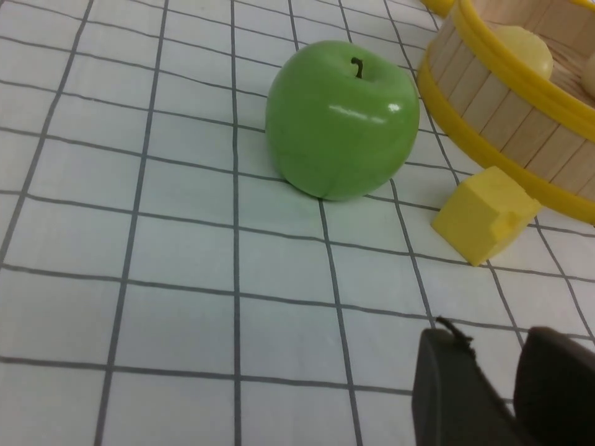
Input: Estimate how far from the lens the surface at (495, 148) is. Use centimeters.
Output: 37.0 cm.
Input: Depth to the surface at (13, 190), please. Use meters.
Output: About 0.244 m from the camera.
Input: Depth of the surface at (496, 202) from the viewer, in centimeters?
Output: Looks like 29.3 cm.
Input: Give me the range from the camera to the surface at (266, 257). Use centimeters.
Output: That's 26.4 cm.
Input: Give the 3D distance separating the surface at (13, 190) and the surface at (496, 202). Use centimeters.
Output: They're about 23.2 cm apart.
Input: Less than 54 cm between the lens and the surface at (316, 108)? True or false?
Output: true
